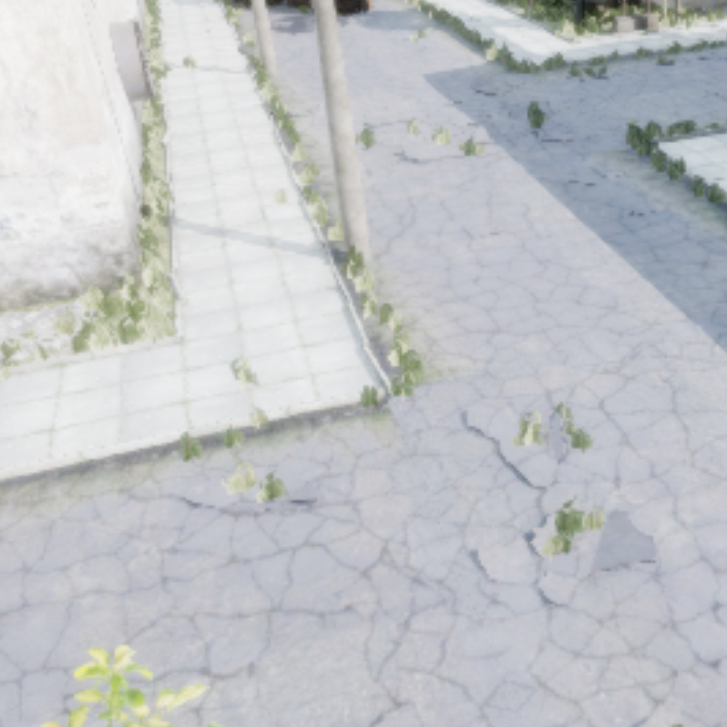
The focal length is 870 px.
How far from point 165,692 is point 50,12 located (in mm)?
14925

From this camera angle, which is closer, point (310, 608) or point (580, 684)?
point (580, 684)

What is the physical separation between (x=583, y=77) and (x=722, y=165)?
935 cm

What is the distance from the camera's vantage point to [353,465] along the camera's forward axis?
1249cm

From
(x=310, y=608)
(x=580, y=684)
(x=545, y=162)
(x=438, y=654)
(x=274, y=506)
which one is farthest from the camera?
(x=545, y=162)

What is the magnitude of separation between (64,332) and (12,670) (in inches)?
311

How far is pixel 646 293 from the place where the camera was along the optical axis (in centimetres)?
1570

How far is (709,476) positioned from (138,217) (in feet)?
46.6

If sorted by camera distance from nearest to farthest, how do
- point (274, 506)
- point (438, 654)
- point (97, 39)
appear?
1. point (438, 654)
2. point (274, 506)
3. point (97, 39)

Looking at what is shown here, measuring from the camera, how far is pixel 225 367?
602 inches

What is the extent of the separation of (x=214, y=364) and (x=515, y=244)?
680cm

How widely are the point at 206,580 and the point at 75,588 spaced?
1.60 metres

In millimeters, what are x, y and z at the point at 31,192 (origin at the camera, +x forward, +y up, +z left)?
(17192, 3105, 5921)

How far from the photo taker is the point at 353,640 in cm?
979

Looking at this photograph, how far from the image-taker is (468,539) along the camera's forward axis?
10.9 meters

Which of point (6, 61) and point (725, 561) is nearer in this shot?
point (725, 561)

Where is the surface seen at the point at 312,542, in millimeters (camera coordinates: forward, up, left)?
(11266, -2285, 576)

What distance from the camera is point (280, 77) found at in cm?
3230

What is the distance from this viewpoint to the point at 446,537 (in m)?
11.0

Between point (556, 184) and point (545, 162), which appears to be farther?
point (545, 162)

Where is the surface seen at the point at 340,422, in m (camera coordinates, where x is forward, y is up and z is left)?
(13.46, -0.90, 0.27)

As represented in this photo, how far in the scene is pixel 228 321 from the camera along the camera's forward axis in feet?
54.9

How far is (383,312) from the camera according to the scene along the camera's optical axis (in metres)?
15.8
